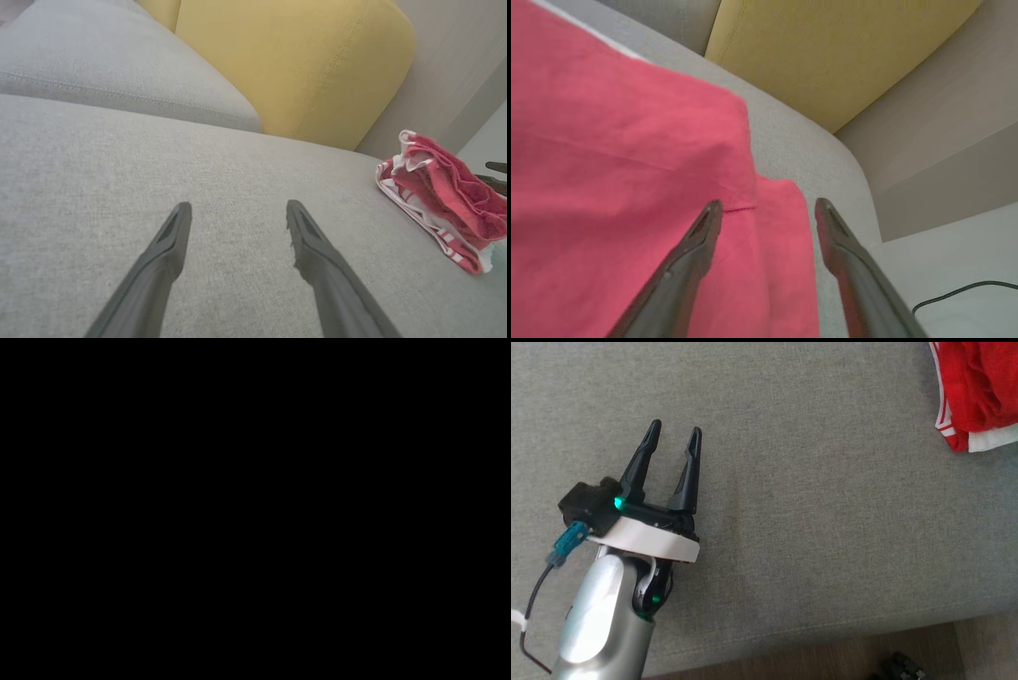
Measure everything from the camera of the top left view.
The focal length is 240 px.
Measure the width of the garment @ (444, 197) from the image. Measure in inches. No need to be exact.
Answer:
3 inches
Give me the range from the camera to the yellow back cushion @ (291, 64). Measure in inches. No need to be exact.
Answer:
23 inches
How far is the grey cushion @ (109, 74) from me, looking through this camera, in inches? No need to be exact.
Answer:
16 inches
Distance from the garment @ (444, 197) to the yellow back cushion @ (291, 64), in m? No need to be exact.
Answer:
0.47 meters
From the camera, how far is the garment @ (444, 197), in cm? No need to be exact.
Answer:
26 centimeters
